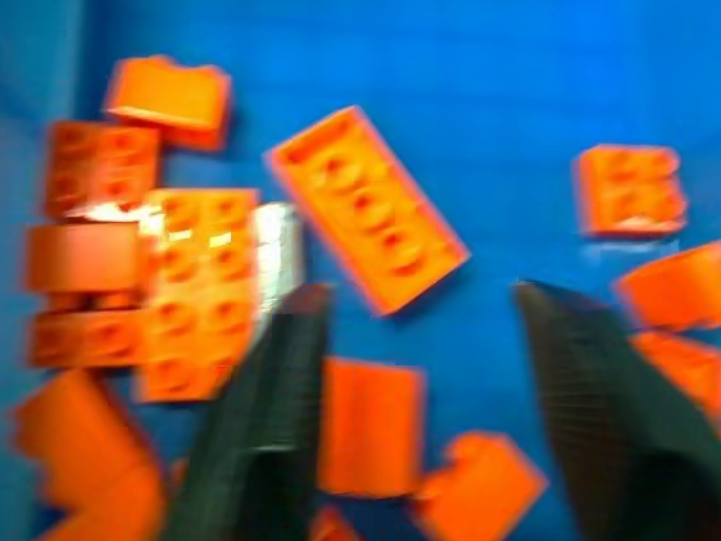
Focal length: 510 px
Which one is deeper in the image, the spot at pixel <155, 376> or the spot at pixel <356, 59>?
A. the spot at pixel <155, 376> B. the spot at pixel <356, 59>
B.
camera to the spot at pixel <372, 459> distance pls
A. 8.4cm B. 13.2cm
B.
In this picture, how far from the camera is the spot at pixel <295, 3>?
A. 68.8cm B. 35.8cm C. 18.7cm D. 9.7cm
C.
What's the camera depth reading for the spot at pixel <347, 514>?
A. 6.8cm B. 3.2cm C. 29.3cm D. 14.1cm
D.
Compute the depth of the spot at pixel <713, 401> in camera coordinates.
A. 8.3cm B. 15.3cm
B.
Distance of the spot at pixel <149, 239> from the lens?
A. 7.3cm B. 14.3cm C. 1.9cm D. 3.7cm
B.
